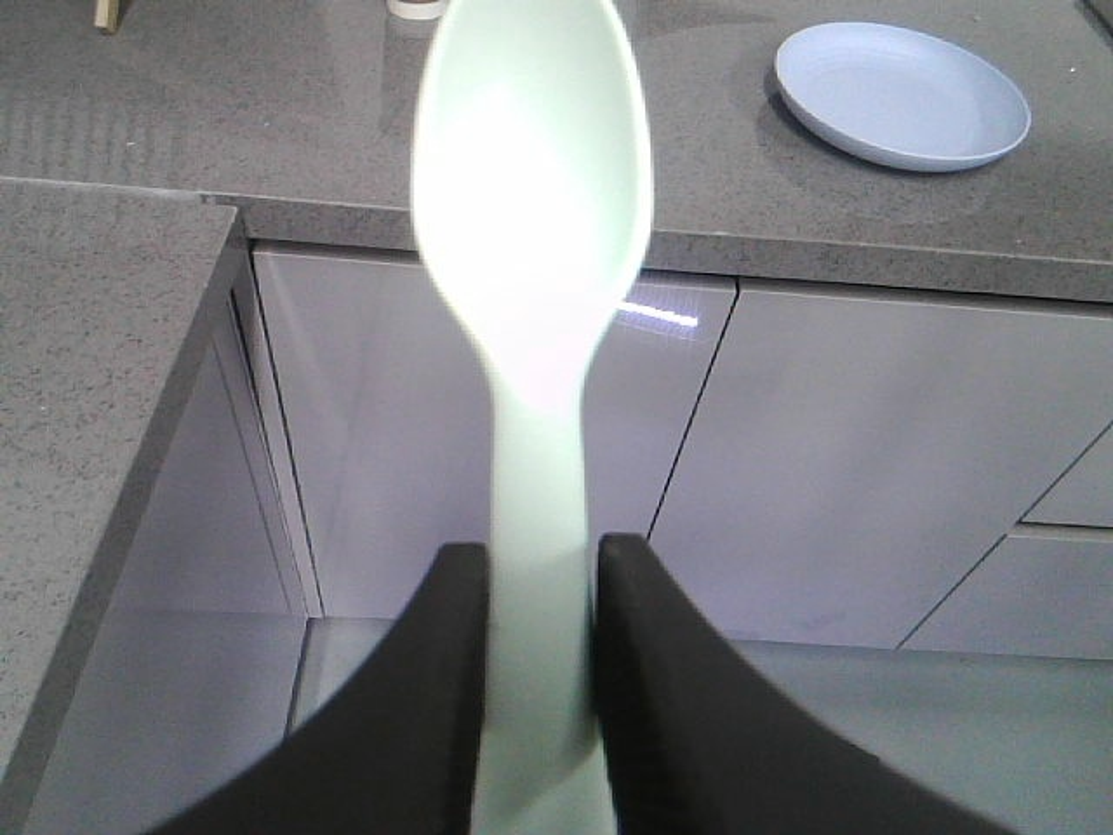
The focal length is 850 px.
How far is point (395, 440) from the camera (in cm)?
89.2
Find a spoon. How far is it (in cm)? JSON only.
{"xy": [531, 187], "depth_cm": 12.9}
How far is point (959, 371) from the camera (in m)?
0.79
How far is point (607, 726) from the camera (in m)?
0.10
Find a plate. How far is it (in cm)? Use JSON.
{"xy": [898, 96], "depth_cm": 81.4}
